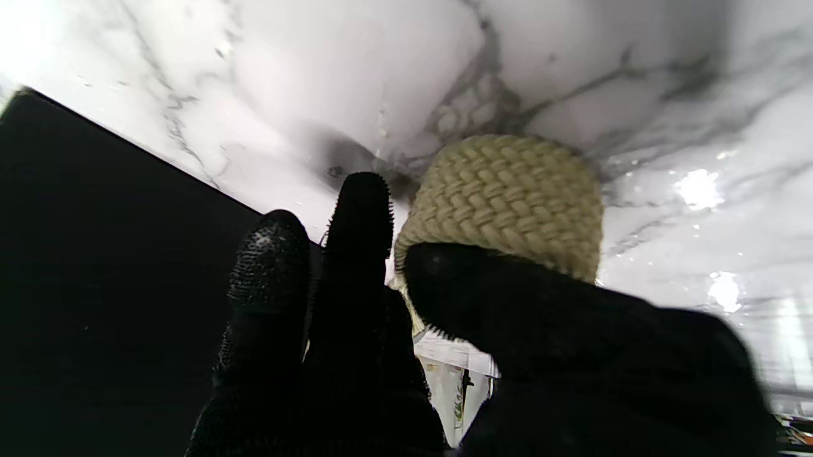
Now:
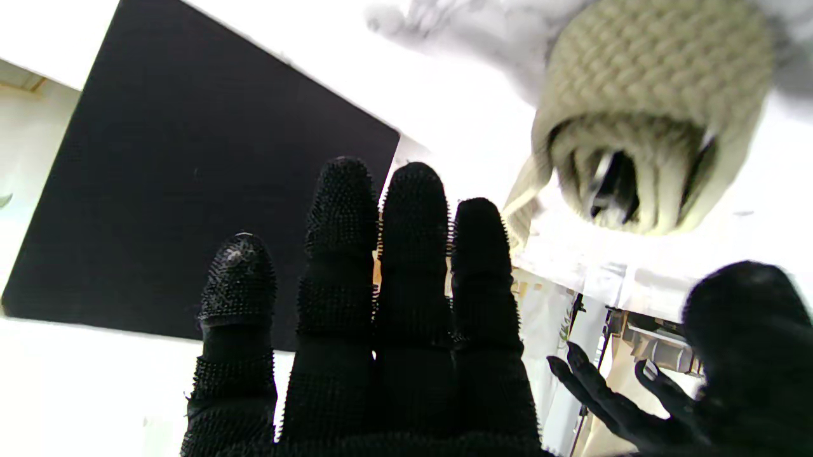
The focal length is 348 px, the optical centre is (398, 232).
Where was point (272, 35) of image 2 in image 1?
[206, 162]
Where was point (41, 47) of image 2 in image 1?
out of view
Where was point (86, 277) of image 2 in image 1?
out of view
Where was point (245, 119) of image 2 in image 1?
[159, 251]
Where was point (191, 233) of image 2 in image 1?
[69, 415]
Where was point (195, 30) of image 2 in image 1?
[103, 152]
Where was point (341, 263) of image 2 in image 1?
moved
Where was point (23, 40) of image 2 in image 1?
out of view
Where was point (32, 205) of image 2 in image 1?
out of view
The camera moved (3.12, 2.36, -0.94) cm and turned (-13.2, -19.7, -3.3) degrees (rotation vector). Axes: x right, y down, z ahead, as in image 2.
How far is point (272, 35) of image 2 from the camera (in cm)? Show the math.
Same point in image 1: (206, 162)
Lens distortion: small
With the camera's turn undone = (206, 162) rotated by (13.2, 19.7, 3.3) degrees = (340, 79)
Parallax in x = 340 − 272 = 68 px
Pixels from centre = 340 − 398 = -58 px
Depth = (focal length × move right − pixels from centre × move ahead) ÷ parallax = (348 × 3.12 − (-58) × (-0.94)) ÷ 68 = (1085.76 − 54.52) ÷ 68 = 1031.24 ÷ 68 = 15.2 cm
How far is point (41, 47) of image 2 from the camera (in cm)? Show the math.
Same point in image 1: out of view, so can't triangulate
Depth by eye ≈ 27.6 cm
